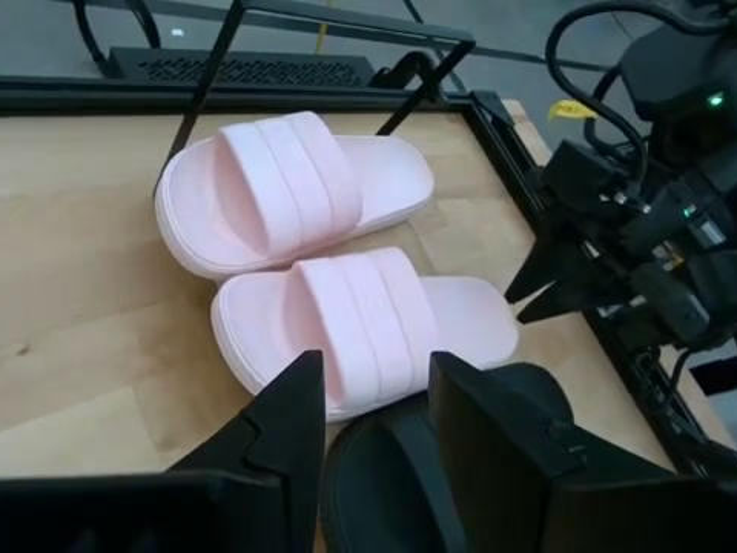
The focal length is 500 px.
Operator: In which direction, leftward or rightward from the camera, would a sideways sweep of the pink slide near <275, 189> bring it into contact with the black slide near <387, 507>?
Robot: rightward
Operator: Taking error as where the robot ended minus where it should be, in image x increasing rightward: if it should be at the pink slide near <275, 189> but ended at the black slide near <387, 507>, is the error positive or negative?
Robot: positive
